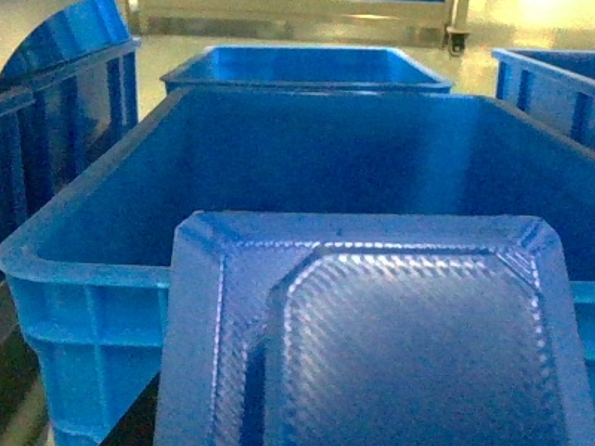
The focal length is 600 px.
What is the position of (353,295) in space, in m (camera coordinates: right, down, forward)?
(0.006, 0.008, 0.063)

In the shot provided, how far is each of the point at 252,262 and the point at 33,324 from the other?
188 millimetres

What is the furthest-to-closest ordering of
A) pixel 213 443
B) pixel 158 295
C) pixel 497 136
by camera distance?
1. pixel 497 136
2. pixel 158 295
3. pixel 213 443

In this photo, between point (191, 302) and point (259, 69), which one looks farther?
point (259, 69)

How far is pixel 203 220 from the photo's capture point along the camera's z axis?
0.225 ft

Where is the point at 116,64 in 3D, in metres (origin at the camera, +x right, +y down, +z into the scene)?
(-0.272, -0.240, 0.904)

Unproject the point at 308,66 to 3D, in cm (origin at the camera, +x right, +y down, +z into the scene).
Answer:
(1.9, -26.6, 101.4)

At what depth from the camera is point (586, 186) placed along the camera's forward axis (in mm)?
393

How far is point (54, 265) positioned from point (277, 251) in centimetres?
17.4

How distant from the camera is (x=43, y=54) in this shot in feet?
2.187

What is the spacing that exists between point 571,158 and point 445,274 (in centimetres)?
39.6

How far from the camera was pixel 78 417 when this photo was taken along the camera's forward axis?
9.70 inches

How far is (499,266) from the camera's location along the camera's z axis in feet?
0.214

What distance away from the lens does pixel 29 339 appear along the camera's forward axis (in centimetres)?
22.9

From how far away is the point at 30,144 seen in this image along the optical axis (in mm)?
622

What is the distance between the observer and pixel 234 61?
1.023 meters

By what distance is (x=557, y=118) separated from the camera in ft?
2.602

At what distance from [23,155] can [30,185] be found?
33mm

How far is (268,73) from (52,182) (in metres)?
0.473

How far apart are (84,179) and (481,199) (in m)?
0.394

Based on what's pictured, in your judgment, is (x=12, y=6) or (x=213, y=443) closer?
(x=213, y=443)

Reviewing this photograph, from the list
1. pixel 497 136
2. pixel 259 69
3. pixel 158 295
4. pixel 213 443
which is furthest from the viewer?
pixel 259 69

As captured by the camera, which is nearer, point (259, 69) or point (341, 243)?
point (341, 243)
